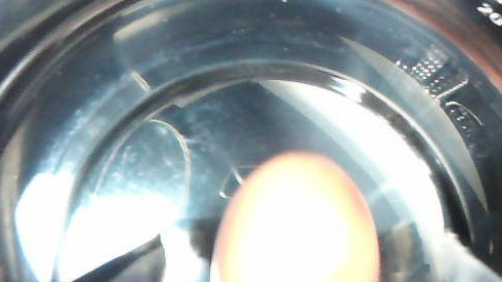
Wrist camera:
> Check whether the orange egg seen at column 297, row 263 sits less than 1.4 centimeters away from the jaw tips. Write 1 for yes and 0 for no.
0
